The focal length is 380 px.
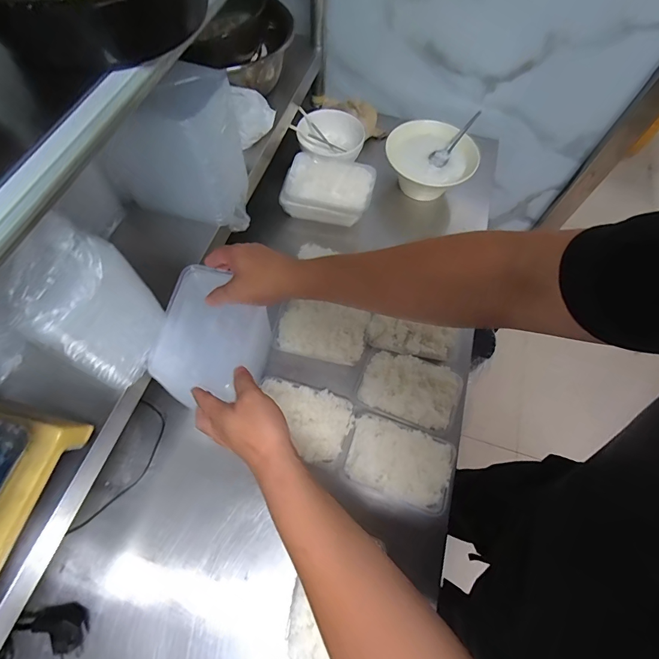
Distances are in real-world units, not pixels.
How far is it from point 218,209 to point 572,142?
901 mm

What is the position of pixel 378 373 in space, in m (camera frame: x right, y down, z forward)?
(0.083, 0.074, 0.635)

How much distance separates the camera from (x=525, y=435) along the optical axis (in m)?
1.35

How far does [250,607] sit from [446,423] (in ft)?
1.26

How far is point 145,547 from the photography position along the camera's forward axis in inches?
20.95

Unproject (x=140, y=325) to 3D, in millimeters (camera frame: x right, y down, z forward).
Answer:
(-235, -5, 468)

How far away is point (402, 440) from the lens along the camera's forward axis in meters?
0.59

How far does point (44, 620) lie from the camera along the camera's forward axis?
1.539 ft

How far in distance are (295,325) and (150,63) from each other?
1.341 feet

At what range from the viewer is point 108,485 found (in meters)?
0.57

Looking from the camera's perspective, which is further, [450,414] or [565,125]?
[565,125]

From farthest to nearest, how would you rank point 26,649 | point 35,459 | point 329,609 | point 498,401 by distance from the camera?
point 498,401
point 26,649
point 35,459
point 329,609

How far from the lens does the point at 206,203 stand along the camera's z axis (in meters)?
0.57

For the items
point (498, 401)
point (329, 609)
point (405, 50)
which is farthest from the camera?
point (498, 401)

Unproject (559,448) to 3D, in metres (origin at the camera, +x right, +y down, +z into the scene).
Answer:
(0.815, 0.422, 1.337)

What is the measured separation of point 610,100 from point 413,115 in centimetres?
43.9

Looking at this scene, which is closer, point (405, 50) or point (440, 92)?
point (405, 50)

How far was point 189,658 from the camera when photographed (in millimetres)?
490

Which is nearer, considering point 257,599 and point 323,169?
point 257,599

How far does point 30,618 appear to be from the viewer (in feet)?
1.59

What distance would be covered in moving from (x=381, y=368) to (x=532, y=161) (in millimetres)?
782

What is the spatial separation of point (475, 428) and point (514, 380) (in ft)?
0.74

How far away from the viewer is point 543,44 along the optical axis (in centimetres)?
76.1
